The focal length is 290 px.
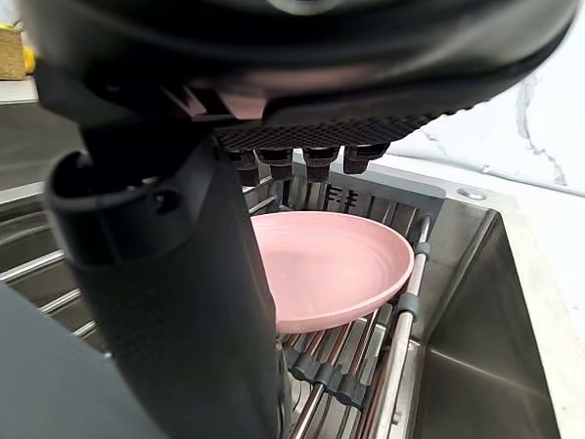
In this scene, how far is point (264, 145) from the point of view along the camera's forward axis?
0.241 ft

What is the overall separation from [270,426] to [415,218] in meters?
0.29

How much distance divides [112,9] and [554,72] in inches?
19.46

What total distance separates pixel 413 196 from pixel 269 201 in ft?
0.60

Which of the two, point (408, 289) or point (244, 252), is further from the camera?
point (408, 289)

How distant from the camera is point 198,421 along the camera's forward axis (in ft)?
0.23

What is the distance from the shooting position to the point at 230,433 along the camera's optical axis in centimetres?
7.5

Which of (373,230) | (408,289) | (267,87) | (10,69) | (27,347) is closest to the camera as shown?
(267,87)

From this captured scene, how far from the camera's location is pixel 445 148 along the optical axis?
44.0cm

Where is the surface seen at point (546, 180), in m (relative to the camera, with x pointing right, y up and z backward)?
(0.343, 0.053, -0.398)

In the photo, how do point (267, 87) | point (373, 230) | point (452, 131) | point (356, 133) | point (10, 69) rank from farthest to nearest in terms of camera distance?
point (10, 69)
point (452, 131)
point (373, 230)
point (356, 133)
point (267, 87)

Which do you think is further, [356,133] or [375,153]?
[375,153]

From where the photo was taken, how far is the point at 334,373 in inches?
7.55

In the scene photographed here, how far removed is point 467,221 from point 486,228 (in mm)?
19

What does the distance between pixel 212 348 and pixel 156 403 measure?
0.059ft

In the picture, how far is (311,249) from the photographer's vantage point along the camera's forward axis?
0.29 m

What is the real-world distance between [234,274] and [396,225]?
31.3 cm

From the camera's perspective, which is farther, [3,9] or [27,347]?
[3,9]

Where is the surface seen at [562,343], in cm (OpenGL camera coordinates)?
(13.6, -6.3, -14.5)

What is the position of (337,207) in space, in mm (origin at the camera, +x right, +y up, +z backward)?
(57, 15, -378)

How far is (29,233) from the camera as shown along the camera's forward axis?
0.737 feet

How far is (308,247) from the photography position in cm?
29.4

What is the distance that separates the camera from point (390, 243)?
26.2 cm
